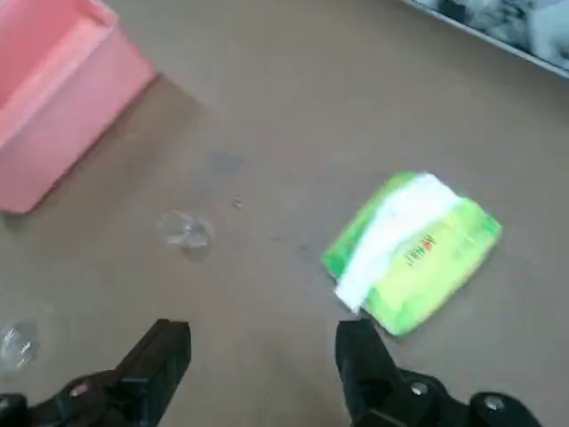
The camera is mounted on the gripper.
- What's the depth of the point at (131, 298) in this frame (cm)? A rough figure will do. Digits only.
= 44
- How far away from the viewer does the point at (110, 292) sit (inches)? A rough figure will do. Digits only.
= 18
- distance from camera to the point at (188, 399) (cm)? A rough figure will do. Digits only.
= 38
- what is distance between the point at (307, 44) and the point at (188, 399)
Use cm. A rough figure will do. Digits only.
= 47
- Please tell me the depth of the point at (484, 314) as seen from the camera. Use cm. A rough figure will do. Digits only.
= 33
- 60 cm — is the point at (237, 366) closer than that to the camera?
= Yes.
